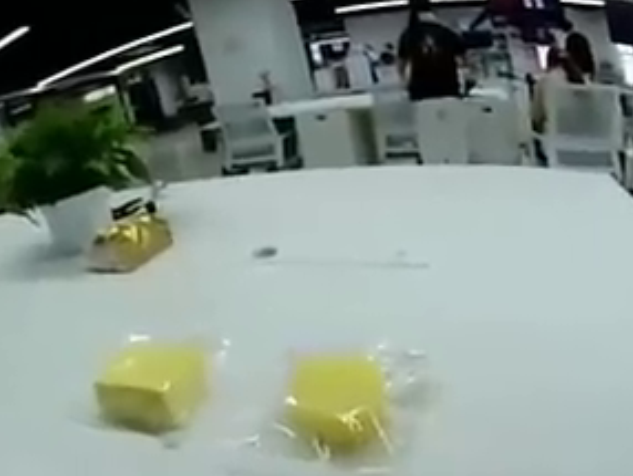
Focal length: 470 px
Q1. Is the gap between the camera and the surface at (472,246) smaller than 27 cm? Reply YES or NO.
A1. NO

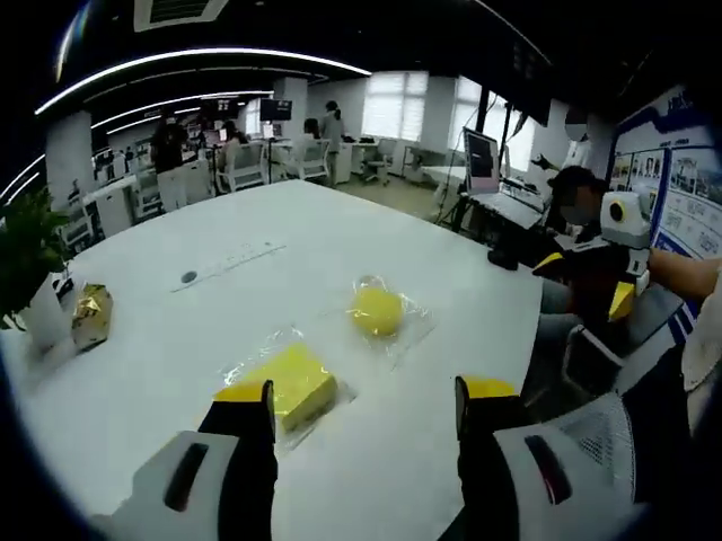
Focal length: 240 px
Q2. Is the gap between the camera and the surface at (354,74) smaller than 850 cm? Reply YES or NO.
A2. YES

